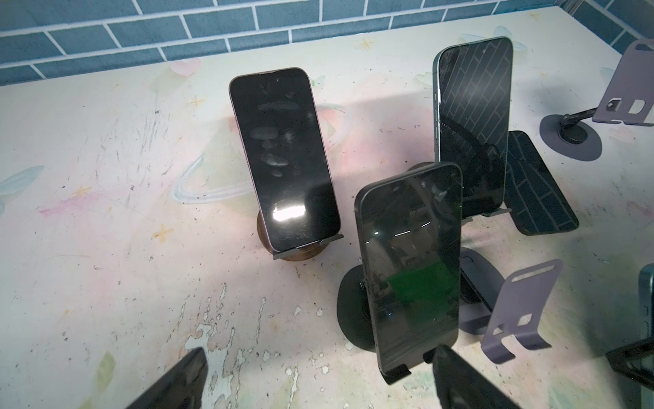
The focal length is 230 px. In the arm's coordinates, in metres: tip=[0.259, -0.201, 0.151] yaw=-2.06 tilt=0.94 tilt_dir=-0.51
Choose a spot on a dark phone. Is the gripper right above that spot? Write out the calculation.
Dark phone: at (407, 209)
Going straight down, the gripper lands at: (311, 353)
Gap right in the image: about 0.056 m
Gap up in the image: about 0.072 m
Image right, in the arm's axes = (cos(yaw), sin(yaw)) = (cos(-2.06), sin(-2.06)) = (-0.470, -0.883)
Image up, in the arm's axes = (-sin(yaw), cos(yaw)) = (0.883, -0.470)
Move = gap right * image right + gap up * image up = 0.056 * (-0.470, -0.883) + 0.072 * (0.883, -0.470) = (0.037, -0.083) m
Target = tip + move = (0.259, -0.201) + (0.037, -0.083) = (0.296, -0.284) m
Length of the move = sqrt(0.037^2 + (-0.083)^2) = 0.091 m
Lined up (within 0.02 m)? 0.091 >= 0.02, so no
